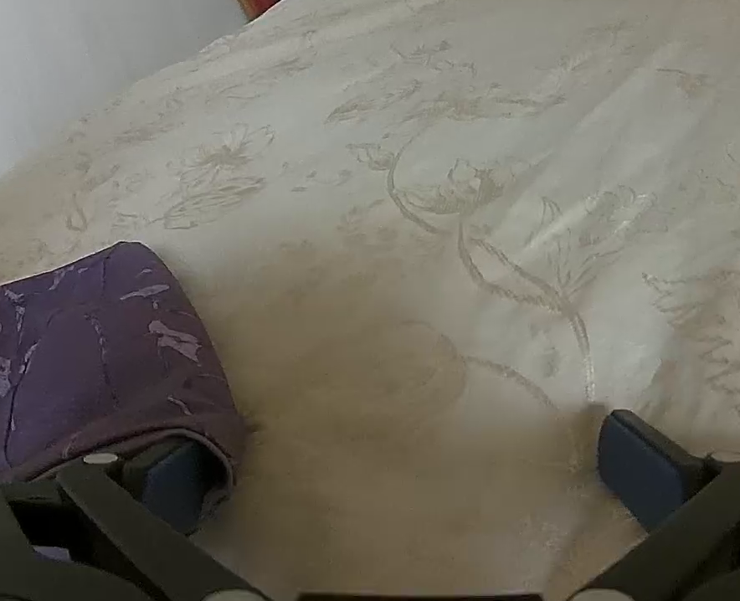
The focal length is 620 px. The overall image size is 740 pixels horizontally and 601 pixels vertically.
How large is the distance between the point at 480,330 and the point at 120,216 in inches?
11.05

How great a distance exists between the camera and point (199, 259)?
0.277m

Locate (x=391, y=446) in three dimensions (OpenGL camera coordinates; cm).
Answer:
(0.5, -3.6, -15.1)

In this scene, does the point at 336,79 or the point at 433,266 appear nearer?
the point at 433,266

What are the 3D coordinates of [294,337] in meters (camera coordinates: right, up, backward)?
(-0.025, -0.012, -0.201)

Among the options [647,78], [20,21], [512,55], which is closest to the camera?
[647,78]

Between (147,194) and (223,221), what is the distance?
0.113m

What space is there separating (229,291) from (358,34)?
391mm

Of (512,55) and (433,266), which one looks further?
(512,55)

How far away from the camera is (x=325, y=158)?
1.052 feet

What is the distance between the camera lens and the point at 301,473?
6.04 inches

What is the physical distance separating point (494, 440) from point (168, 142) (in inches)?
16.33

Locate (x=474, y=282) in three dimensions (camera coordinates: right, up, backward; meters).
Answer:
(0.032, 0.006, -0.190)

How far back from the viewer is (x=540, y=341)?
16.0 cm

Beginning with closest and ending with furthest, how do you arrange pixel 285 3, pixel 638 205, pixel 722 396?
pixel 722 396, pixel 638 205, pixel 285 3

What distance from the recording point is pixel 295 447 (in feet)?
0.532

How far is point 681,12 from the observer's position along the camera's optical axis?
326mm

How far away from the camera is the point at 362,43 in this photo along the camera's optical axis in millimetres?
511

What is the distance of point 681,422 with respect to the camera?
122mm

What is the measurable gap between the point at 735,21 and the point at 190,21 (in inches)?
50.97

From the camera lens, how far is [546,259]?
0.187m

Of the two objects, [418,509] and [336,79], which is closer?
[418,509]

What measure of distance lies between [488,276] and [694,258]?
0.209 ft
